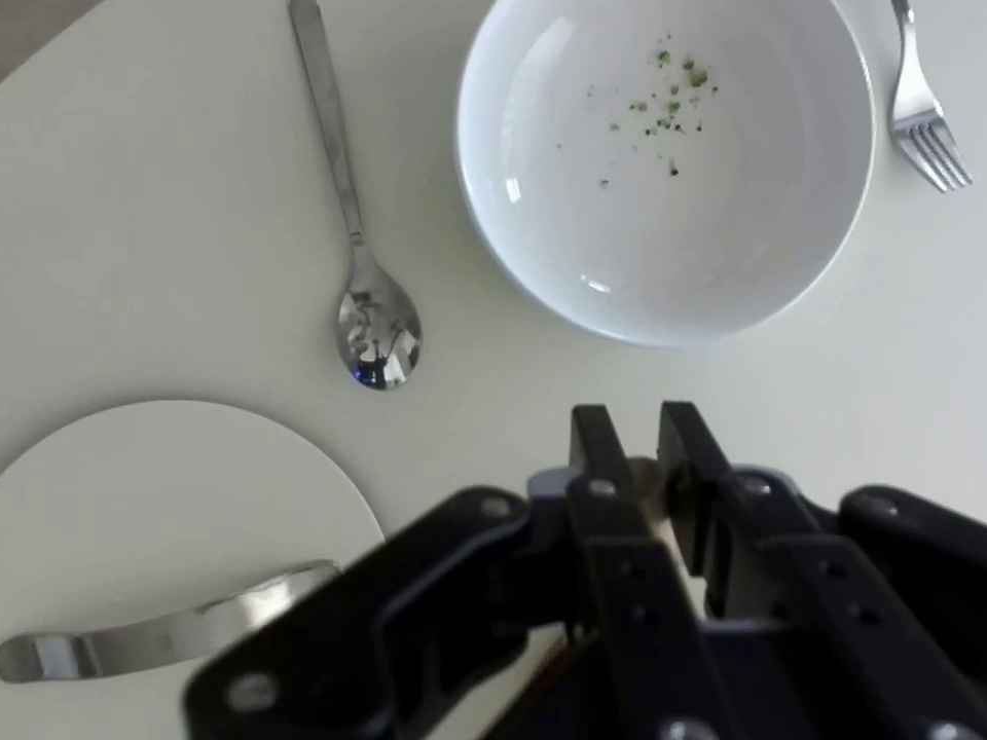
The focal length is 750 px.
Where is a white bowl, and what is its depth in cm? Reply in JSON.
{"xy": [665, 258], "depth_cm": 36.5}
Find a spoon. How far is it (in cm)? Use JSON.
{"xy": [377, 332], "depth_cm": 34.3}
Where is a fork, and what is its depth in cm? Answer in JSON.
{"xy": [921, 132], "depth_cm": 37.7}
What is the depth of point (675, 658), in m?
0.080
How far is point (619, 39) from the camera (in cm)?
34.8
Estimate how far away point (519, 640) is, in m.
0.125
